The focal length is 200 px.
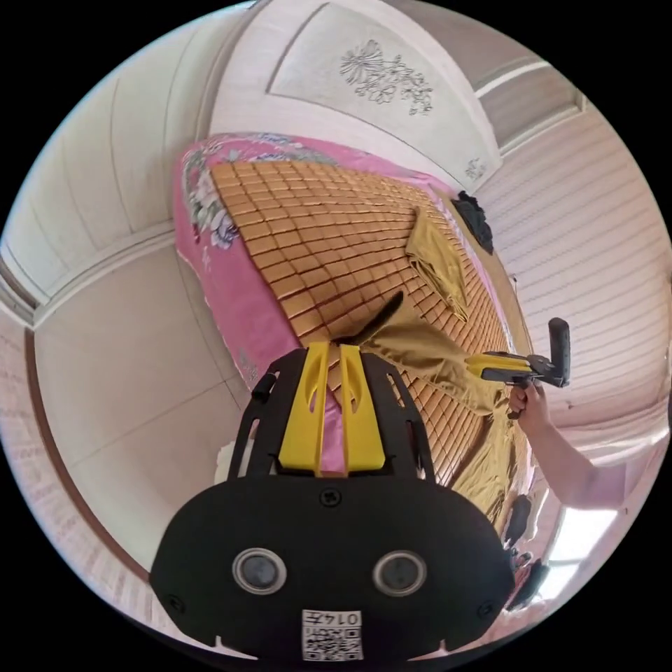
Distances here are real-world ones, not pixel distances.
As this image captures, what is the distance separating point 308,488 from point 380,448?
2.9 cm

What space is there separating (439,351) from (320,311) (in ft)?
0.791

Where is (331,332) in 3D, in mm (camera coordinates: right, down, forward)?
(-10, -10, 241)

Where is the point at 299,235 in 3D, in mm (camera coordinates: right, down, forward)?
(-58, -151, 255)

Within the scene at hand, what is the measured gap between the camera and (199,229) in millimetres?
226

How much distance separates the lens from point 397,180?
529 millimetres

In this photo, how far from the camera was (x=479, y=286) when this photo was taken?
25.34 inches

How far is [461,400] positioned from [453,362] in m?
0.081

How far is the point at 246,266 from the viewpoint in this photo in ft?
0.703

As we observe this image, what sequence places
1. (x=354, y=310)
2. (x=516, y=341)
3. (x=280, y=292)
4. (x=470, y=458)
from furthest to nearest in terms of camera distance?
(x=516, y=341), (x=470, y=458), (x=354, y=310), (x=280, y=292)

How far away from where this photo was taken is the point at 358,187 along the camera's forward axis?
0.374 metres

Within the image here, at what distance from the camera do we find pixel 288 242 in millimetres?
242

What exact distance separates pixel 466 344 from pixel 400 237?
30.3cm

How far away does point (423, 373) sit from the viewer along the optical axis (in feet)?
0.999

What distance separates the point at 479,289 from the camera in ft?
2.063

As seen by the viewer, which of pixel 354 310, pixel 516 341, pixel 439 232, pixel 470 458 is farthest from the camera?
pixel 516 341

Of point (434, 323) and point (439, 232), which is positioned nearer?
point (434, 323)

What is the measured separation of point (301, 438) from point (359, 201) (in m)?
0.440

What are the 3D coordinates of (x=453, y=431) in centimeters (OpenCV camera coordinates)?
(22.4, 17.7, 32.4)

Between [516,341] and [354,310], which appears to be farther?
[516,341]

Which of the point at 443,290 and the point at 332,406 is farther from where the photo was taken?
the point at 443,290

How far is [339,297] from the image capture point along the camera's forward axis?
257 mm

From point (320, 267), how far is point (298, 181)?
201 mm
